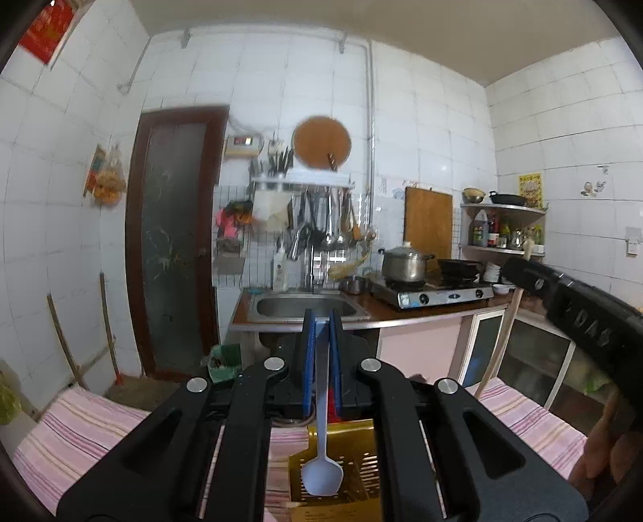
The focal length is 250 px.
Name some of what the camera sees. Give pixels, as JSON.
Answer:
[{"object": "yellow basket", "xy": [346, 466]}]

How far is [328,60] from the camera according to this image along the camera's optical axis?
1.357m

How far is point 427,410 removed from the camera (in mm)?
60

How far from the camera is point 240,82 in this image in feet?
4.129

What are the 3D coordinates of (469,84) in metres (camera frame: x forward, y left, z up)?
(1.638, -1.424, 1.647)

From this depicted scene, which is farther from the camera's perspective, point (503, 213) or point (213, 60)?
point (503, 213)

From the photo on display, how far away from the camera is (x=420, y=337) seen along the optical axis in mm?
1093

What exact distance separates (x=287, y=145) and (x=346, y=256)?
0.752 metres

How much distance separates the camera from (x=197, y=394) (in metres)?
0.057

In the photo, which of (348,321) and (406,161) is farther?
(406,161)

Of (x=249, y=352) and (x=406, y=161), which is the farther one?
(x=406, y=161)

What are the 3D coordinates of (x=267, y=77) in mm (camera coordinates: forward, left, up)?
(1290, 355, 1171)

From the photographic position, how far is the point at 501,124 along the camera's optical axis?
1597mm

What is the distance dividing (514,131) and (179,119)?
261.4 cm

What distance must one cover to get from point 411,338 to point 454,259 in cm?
61.6

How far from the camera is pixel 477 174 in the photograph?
170.7 centimetres

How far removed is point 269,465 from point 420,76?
7.747 feet

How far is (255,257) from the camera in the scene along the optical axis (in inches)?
54.92
